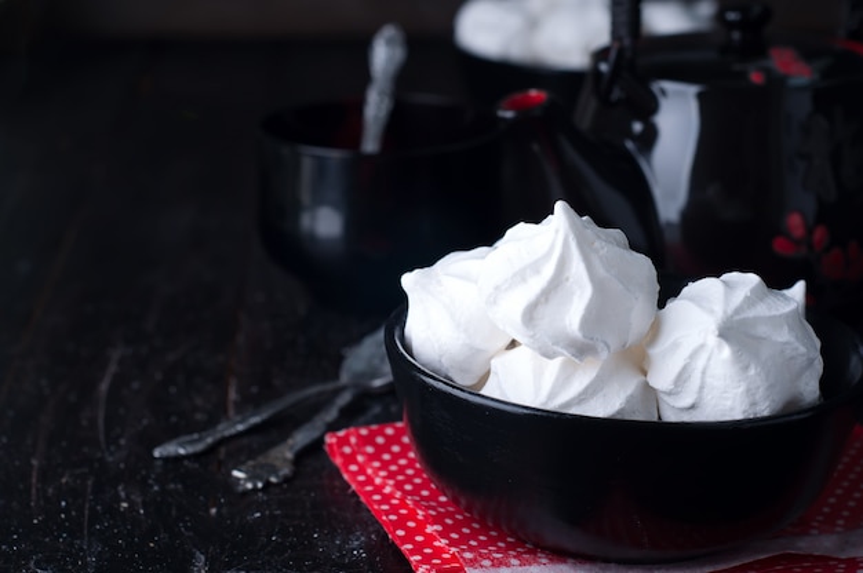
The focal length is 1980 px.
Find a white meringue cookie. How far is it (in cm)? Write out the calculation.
Location: (732, 351)
Opposite edges: (647, 357), (819, 345)
Apparent span = √((819 − 647)² + (357 − 345)²) = 172 px
True span ≈ 5.2 cm
Depth = focal length × true span ÷ apparent span = 1980 × 5.2 ÷ 172 = 59.9 cm
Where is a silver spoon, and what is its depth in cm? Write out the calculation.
Location: (349, 375)
Opposite edges: (153, 455), (385, 353)
Apparent span = √((385 − 153)² + (455 − 353)²) = 253 px
True span ≈ 9.6 cm
Depth = focal length × true span ÷ apparent span = 1980 × 9.6 ÷ 253 = 75.1 cm
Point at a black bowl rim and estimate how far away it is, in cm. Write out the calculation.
Location: (382, 154)
Opposite edges: (258, 132), (501, 124)
Apparent span = √((501 − 258)² + (132 − 124)²) = 243 px
True span ≈ 10.3 cm
Depth = focal length × true span ÷ apparent span = 1980 × 10.3 ÷ 243 = 83.9 cm
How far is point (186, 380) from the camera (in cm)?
76.1
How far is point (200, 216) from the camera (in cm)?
95.5
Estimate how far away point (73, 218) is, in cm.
95.1
